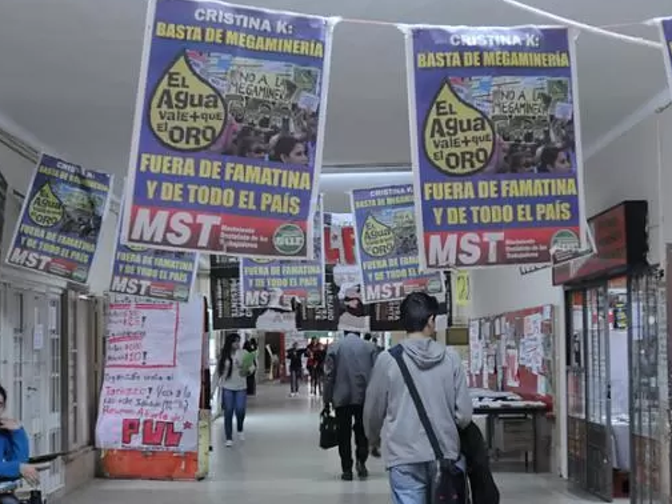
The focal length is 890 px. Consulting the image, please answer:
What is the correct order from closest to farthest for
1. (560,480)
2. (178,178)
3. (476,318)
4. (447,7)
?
1. (178,178)
2. (447,7)
3. (560,480)
4. (476,318)

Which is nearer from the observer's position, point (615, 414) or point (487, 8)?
point (487, 8)

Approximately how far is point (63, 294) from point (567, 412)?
5.26 m

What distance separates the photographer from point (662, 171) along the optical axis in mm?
6493

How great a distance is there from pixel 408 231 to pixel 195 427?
322 centimetres

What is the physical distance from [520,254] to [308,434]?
10.5 metres

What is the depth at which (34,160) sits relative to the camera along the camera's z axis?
8.17 metres

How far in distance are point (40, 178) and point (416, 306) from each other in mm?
3759

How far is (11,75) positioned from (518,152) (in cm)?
370

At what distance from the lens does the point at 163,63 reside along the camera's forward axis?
12.3 ft

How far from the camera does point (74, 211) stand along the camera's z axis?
24.0ft

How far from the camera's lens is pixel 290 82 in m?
3.85

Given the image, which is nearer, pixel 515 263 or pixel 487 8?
pixel 515 263

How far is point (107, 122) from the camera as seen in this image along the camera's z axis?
739 cm

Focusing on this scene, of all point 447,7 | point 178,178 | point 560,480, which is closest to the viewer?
point 178,178

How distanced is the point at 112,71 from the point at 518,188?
3159 mm

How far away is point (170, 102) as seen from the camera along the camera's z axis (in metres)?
3.75

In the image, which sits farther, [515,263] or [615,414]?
[615,414]

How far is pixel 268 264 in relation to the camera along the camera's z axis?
923 centimetres

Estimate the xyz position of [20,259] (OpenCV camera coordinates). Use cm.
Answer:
(-241, 6, 688)

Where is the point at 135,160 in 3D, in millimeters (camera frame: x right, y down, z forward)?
(-821, -371, 3703)

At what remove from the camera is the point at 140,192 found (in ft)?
12.1

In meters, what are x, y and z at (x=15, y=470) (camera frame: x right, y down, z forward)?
(-1.83, 1.24, 5.06)
